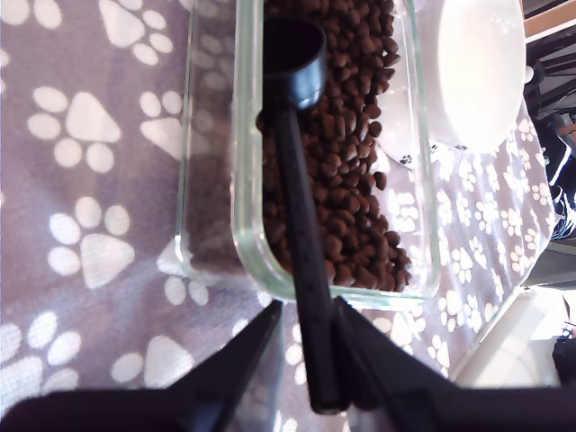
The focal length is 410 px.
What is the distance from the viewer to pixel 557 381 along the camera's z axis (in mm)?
435

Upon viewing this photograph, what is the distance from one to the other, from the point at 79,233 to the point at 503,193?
0.457m

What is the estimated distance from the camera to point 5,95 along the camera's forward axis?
137 mm

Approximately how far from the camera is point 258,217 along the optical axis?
121 millimetres

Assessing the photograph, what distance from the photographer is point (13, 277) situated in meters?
0.128

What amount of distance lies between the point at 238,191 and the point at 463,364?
0.928 feet

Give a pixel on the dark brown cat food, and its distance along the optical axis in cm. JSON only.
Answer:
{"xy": [350, 179], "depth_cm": 19.3}

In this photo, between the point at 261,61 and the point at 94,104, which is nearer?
the point at 261,61

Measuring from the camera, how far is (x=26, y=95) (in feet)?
0.464

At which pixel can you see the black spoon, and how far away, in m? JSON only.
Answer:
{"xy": [301, 179], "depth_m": 0.139}

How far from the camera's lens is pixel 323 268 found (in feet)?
0.387

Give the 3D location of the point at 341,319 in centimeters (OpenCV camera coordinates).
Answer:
(1.3, 2.7, 11.1)

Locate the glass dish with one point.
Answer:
(248, 225)

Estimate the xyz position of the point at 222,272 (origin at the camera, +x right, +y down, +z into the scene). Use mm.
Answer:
(-30, 22, 173)

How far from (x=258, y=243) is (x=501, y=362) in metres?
0.328

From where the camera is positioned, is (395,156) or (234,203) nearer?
(234,203)

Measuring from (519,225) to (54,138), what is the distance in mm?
495

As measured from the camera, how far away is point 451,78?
10.40 inches

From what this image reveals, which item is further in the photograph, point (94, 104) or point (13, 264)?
point (94, 104)

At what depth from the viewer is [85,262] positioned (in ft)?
0.474
